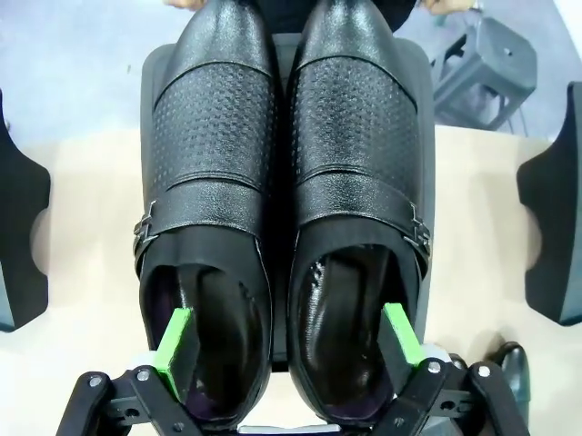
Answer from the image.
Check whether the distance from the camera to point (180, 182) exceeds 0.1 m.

yes

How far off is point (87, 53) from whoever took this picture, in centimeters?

Somewhere near 117.6 cm.

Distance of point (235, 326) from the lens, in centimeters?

I'd estimate 13.1 cm.

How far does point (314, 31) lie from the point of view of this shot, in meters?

I'd estimate 0.169 m.

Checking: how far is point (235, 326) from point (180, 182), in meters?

Around 0.069 m.

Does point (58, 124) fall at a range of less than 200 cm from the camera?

yes

